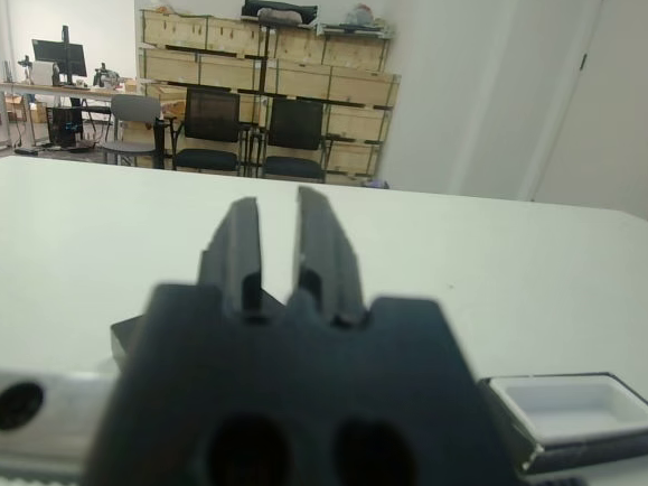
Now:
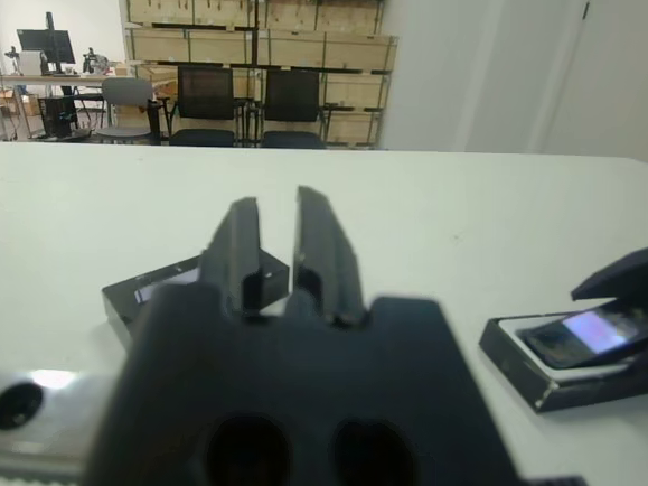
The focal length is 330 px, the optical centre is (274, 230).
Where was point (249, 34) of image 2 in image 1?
[258, 62]
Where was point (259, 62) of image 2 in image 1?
[266, 89]
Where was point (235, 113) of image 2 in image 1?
[239, 137]
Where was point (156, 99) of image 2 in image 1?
[163, 117]
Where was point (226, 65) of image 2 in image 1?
[234, 90]
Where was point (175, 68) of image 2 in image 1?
[184, 90]
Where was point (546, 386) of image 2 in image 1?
[532, 450]
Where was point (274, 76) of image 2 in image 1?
[280, 104]
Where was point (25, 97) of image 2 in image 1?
[33, 105]
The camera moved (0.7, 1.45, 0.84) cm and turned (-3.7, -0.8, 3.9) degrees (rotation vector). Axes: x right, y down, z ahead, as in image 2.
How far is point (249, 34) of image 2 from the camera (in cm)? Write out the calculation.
Match in image 1: (258, 62)
Lens distortion: small
Without the rotation = (258, 62) rotated by (3.7, 0.8, -3.9) degrees = (250, 36)
Disparity in y = 36 - 34 = 2 px, too small to triangulate
Depth ≈ 234.9 cm
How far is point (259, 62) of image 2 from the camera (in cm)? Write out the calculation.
Match in image 1: (266, 89)
Lens distortion: small
Without the rotation = (266, 89) rotated by (3.7, 0.8, -3.9) degrees = (260, 64)
Disparity in y = 64 - 62 = 2 px, too small to triangulate
Depth ≈ 241.2 cm
